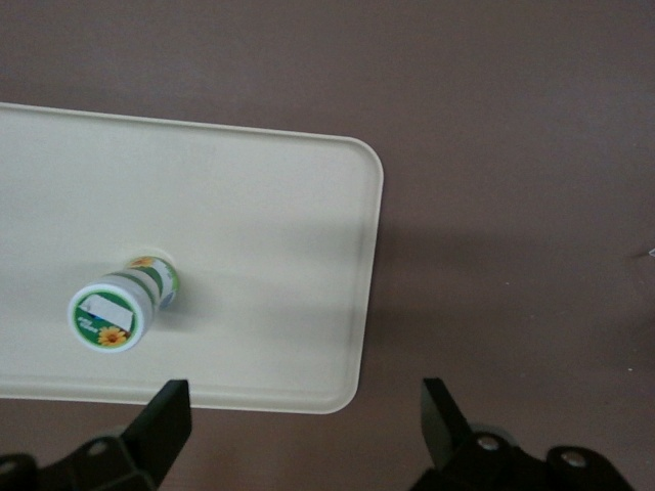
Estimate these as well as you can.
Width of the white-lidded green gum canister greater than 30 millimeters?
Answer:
yep
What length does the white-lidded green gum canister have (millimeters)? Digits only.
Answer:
93
